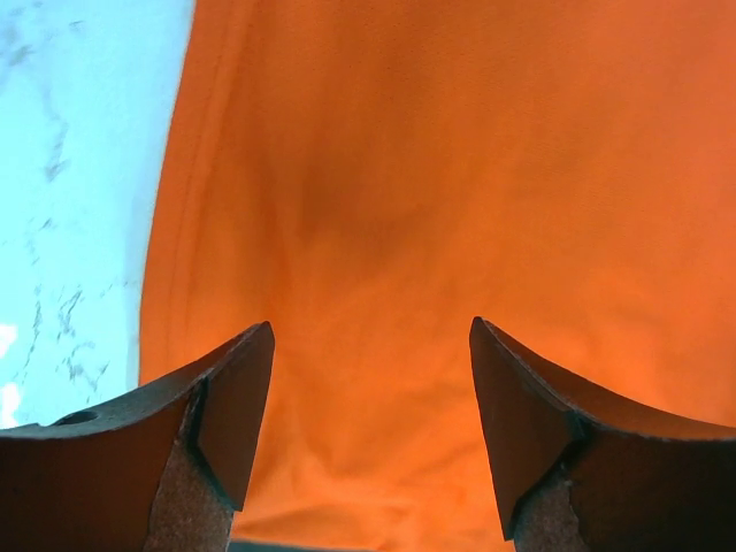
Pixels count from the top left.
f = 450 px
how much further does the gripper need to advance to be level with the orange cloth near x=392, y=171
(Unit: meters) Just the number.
0.05
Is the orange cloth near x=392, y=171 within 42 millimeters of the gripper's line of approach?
Yes.
